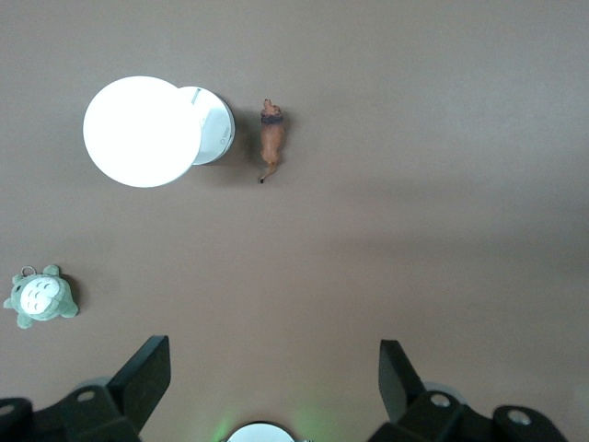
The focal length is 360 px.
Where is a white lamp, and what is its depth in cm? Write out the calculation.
Location: (150, 129)
Edges: (145, 187), (168, 82)
Size in the image = √((168 - 145)² + (187 - 82)²) = 107 px
Physical size ≈ 11.2 cm
Distance = focal length · physical size / size in the image = 360 · 11.2 / 107 = 37.7 cm
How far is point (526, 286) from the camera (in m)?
0.649
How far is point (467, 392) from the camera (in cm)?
69.7
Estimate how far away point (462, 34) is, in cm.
55.3
